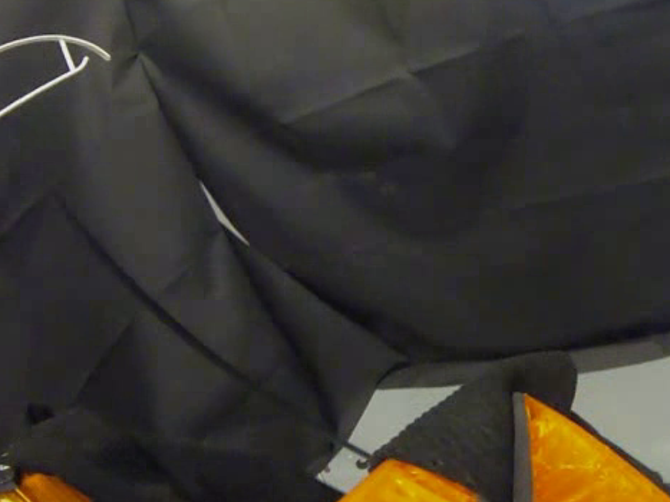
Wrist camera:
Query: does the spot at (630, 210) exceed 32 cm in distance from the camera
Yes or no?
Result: yes
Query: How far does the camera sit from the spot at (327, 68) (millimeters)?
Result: 775 mm
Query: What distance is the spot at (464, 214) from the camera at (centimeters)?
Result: 79.2 cm
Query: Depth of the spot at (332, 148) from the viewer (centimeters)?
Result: 83.3 cm
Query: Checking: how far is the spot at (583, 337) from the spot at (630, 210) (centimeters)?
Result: 35.7 cm
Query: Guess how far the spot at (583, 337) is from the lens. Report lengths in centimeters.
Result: 86.1 cm
